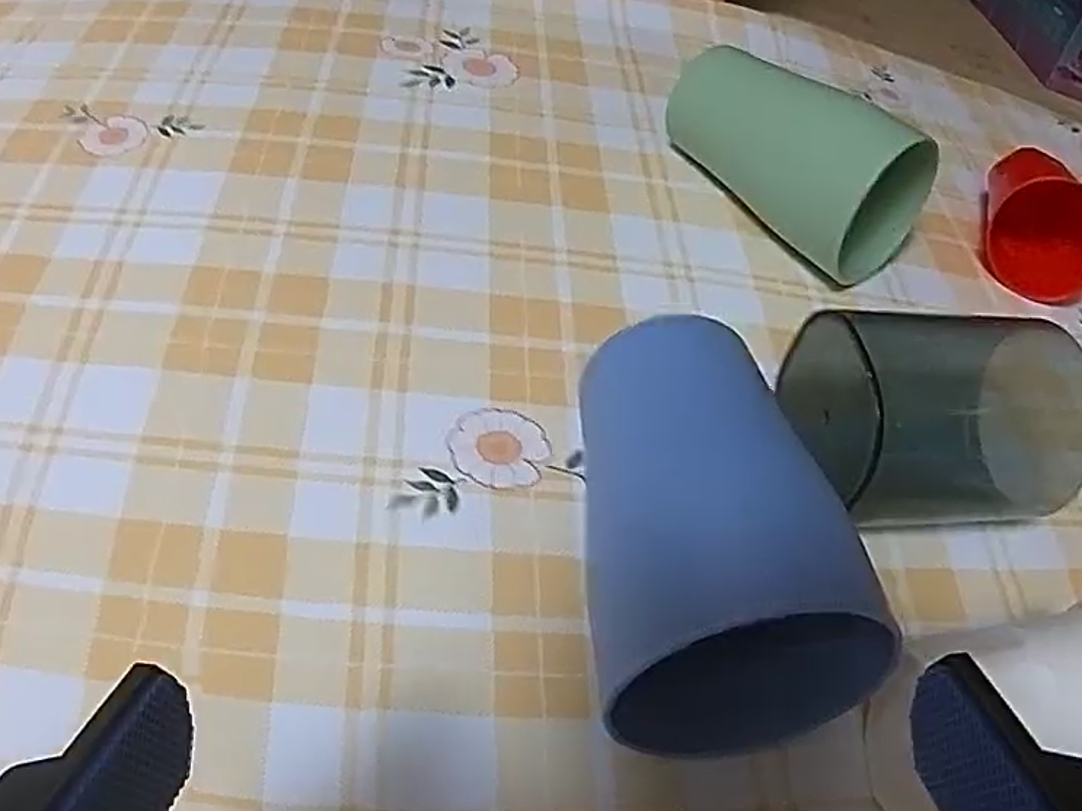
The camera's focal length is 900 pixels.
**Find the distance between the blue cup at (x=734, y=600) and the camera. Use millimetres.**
Looks like 177 mm.

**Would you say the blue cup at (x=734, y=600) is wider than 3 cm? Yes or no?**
Yes

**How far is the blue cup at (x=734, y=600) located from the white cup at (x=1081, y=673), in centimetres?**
I get 10.2 cm.

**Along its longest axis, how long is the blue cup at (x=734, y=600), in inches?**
around 4.7 in

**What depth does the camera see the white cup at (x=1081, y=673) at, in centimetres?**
Its depth is about 19.0 cm.

